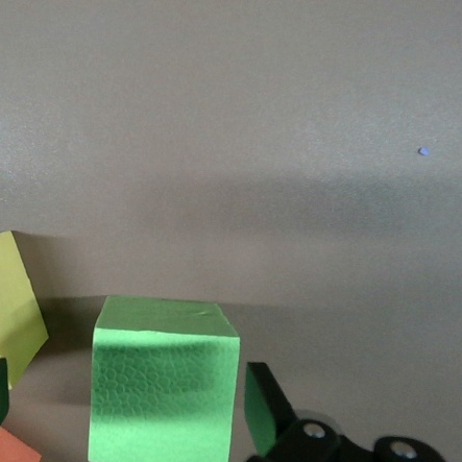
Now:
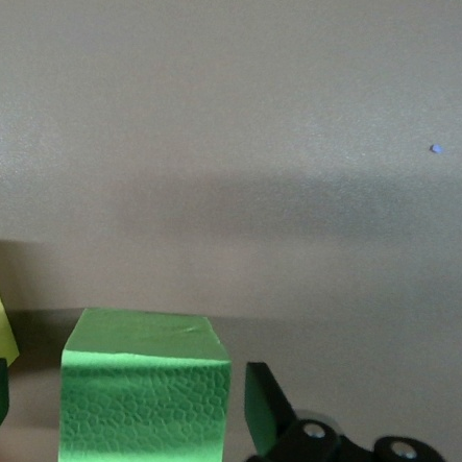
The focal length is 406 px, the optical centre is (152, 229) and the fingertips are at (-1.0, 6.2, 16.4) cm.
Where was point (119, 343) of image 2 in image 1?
[142, 323]
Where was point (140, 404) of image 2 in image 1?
[161, 375]
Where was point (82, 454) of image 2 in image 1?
[111, 418]
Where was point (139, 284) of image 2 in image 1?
[156, 274]
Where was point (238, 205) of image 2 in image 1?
[245, 203]
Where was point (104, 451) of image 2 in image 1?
[130, 415]
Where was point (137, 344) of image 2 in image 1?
[157, 324]
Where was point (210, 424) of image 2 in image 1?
[222, 393]
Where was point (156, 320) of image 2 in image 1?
[172, 306]
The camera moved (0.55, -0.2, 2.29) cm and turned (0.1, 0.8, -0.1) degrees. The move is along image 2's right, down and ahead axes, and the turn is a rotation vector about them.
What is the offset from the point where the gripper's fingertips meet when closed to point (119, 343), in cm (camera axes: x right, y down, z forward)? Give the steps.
In image 1: (142, 323)
Lens distortion: small
Without the rotation = (142, 323) rotated by (-0.1, -0.8, 0.1) degrees = (136, 324)
Shift in y = 324 − 343 = -19 px
Pixels from centre = 324 − 229 = 95 px
Depth = (focal length × move down − pixels from centre × move ahead) / shift = (406 × (-0.2) − 95 × 2.29) / (-19) = (-81.2 − 217.55) / (-19) = -298.75 / (-19) = 15.7 cm
Right of the camera = (x − centre x) × depth / focal length = (119 − 152) × 15.7 / 406 = -1.3 cm
Down from the camera = (y − centre y) × depth / focal length = (343 − 229) × 15.7 / 406 = 4.4 cm
Offset = (right, down, depth) − fingertips = (-1.3, 4.4, 15.7) − (-1.0, 6.2, 16.4) = (-0.3, -1.8, -0.7) cm
Between the fingers? no
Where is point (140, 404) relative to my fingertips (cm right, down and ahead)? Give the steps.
In image 1: (161, 375)
Lens distortion: small
Without the rotation = (161, 375) rotated by (-0.1, -0.8, 0.1) degrees = (155, 376)
Shift in y = 376 − 404 = -28 px
Pixels from centre = 376 − 229 = 147 px
Depth = (focal length × move down − pixels from centre × move ahead) / shift = (406 × (-0.2) − 147 × 2.29) / (-28) = (-81.2 − 336.63) / (-28) = -417.83 / (-28) = 14.9 cm
Right of the camera = (x − centre x) × depth / focal length = (140 − 152) × 14.9 / 406 = -0.4 cm
Down from the camera = (y − centre y) × depth / focal length = (404 − 229) × 14.9 / 406 = 6.4 cm
Offset = (right, down, depth) − fingertips = (-0.4, 6.4, 14.9) − (-1.0, 6.2, 16.4) = (0.6, 0.2, -1.5) cm
Between the fingers? yes
